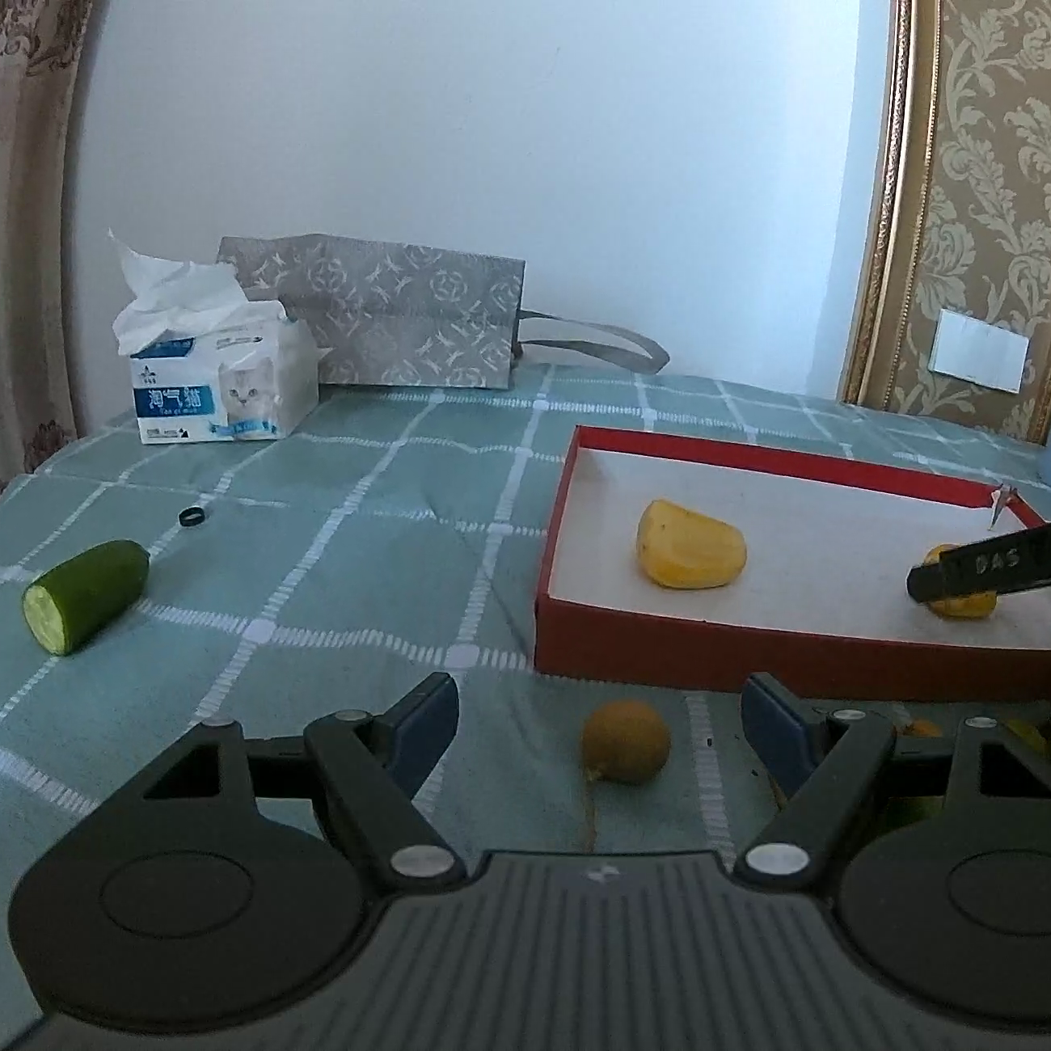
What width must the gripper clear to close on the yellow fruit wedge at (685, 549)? 5.2 cm
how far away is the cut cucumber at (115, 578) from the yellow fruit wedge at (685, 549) 26.1 cm
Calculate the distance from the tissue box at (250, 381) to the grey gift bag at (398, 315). 16.6 cm
